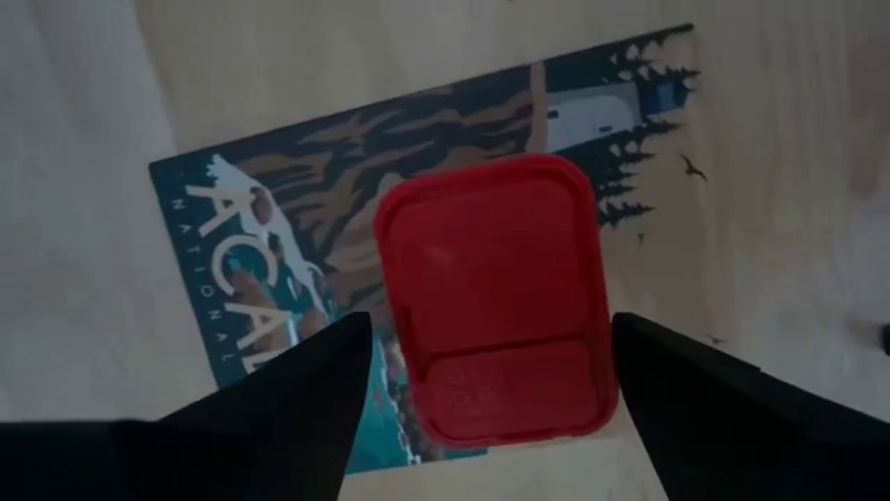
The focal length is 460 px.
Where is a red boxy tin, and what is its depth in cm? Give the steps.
Location: (497, 295)
Edge pixels: (476, 166), (520, 443)
Span in pixels = sqrt((520 - 476)^2 + (443 - 166)^2) = 280 px
Actual span ≈ 6.4 cm
Distance = focal length * actual span / span in pixels = 460 * 6.4 / 280 = 10.5 cm
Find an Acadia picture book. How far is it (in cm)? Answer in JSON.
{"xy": [264, 265], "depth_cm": 19.1}
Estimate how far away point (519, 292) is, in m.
0.099
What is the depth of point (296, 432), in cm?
6.7
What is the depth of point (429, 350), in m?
0.103
